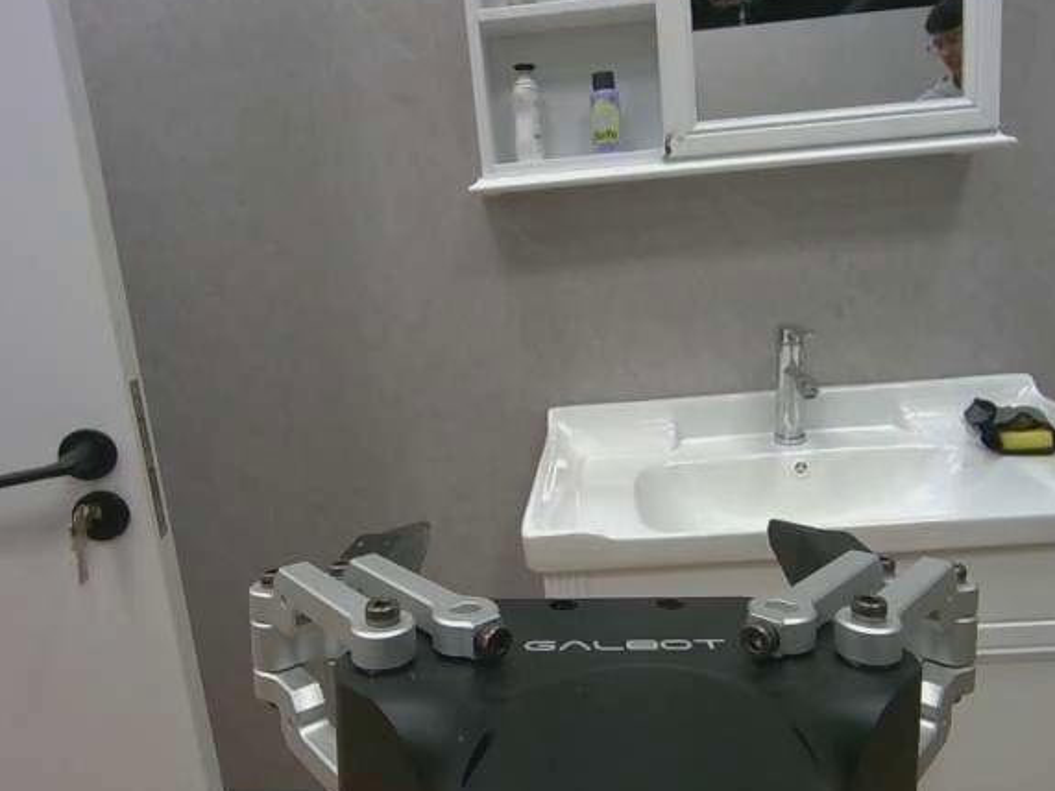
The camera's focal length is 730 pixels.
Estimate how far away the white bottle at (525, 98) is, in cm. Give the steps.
Real size ~ 9.4 cm
Edges: (523, 63), (530, 159)
Apparent size = sqrt((530 - 523)**2 + (159 - 63)**2) = 96 px
Depth = focal length * real size / apparent size = 730 * 9.4 / 96 = 71.5 cm
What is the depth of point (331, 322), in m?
0.90
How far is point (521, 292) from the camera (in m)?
0.88
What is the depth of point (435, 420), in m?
0.92
